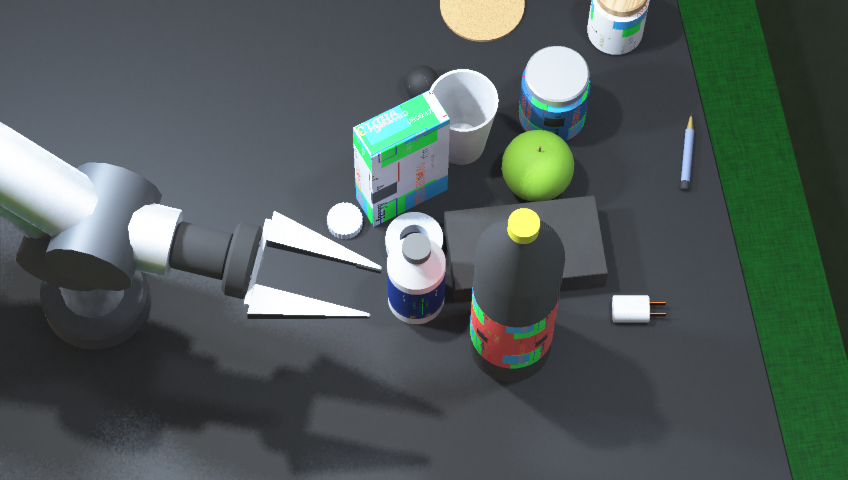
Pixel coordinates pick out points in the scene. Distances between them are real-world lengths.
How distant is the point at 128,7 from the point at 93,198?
1.583 ft

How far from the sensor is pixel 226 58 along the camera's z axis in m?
2.481

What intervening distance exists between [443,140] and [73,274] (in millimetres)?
424

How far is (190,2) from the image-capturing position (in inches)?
98.85

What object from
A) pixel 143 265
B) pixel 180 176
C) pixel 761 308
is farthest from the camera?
pixel 761 308

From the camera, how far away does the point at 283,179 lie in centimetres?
242.0

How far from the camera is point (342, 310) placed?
210.8 centimetres

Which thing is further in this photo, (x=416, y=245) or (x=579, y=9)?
(x=579, y=9)

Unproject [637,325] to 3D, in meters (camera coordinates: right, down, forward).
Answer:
(0.230, 0.092, 2.351)

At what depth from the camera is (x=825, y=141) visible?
9.964 ft

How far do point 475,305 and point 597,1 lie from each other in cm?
41.4

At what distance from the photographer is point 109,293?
2278 mm

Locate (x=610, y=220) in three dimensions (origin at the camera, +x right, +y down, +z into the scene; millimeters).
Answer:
(205, -21, 2402)

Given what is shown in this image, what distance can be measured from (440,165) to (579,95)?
0.552 feet

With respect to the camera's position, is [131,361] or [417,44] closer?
[131,361]

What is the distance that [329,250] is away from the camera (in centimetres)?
212.0

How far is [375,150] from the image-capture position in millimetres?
2243
